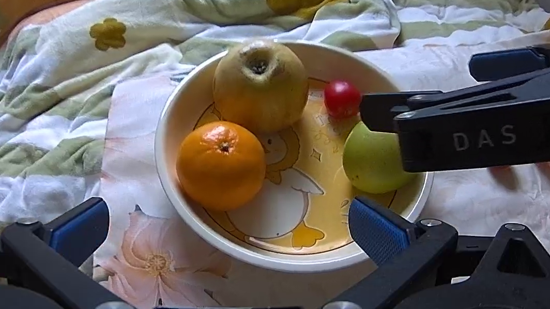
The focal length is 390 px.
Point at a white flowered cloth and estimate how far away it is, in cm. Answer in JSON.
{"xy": [151, 259], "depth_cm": 23.9}
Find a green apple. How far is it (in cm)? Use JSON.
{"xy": [372, 166], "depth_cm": 23.1}
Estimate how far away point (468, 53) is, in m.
0.374
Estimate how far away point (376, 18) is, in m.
0.593
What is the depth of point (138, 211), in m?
0.261
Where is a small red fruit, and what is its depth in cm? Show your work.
Pixel: (341, 98)
Edge pixels: (342, 80), (342, 118)
Size in pixels = 118 - 80 = 38 px
Real size ≈ 3.0 cm
Distance from the camera = focal length × real size / size in pixels = 390 × 3.0 / 38 = 30.8 cm
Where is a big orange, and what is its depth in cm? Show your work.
Pixel: (220, 161)
Edge pixels: (176, 165), (265, 165)
Size in pixels = 265 - 176 = 89 px
Real size ≈ 5.5 cm
Distance from the camera = focal length × real size / size in pixels = 390 × 5.5 / 89 = 24.1 cm
